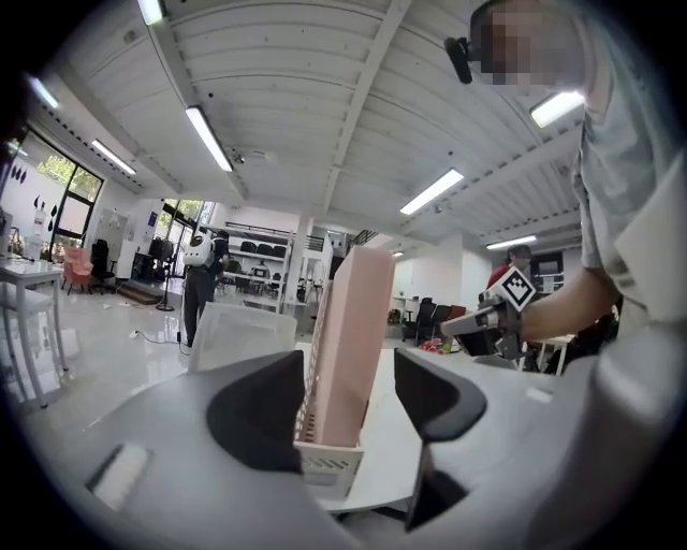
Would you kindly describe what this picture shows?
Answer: It is a fisheye view of a bright indoor workspace with a white corrugated ceiling, several people, chairs and shelves, and dark gripper jaws in the foreground.
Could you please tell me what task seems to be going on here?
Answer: A gripper seems to be handling a flat pink item at a white perforated holder on a table.
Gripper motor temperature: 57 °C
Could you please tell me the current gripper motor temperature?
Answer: It is 57 °C.
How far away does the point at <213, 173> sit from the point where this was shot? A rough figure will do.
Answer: around 236 cm
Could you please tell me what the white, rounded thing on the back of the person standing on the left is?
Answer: It looks like a white backpack.
